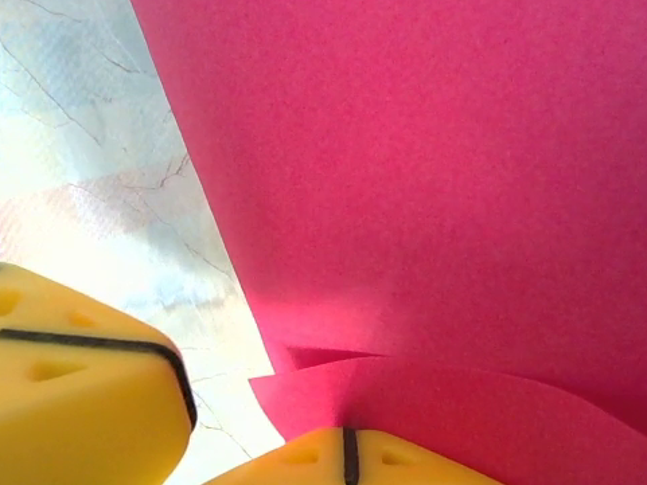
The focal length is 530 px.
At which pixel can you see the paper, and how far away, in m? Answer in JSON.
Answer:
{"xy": [487, 151], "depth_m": 0.056}

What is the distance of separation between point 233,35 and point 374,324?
47 mm

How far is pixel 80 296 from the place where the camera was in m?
0.08

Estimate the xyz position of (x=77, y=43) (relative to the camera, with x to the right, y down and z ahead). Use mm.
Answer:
(-54, -44, 120)

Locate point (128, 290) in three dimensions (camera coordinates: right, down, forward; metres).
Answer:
(-0.054, 0.014, 0.148)

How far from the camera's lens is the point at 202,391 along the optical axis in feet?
0.44

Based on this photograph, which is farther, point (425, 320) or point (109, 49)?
point (109, 49)

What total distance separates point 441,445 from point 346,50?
56mm

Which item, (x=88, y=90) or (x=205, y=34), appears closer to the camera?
(x=205, y=34)

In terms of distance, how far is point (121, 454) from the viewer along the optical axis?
0.06 meters

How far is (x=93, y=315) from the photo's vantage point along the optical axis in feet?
0.25

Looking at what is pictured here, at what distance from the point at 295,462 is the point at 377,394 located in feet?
0.05

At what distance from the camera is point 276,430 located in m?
0.11

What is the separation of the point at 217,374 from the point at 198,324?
0.01 meters

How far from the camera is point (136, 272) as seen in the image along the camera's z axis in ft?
0.46

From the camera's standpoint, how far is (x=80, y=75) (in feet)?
0.41

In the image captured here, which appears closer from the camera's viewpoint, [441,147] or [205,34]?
[441,147]

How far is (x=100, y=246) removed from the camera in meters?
0.15
